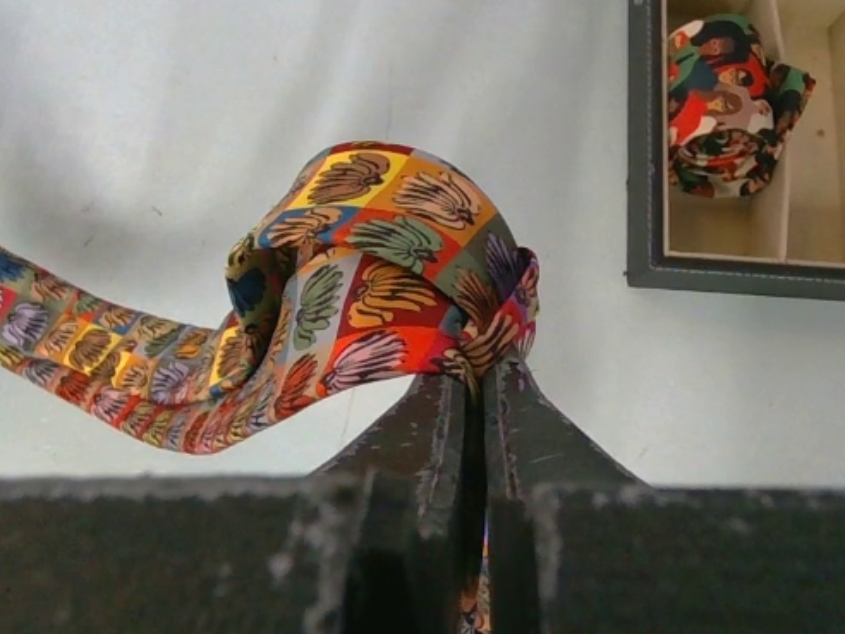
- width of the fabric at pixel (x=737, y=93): 66 mm
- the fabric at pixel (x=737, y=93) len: 94 mm
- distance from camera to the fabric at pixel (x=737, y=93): 352 mm
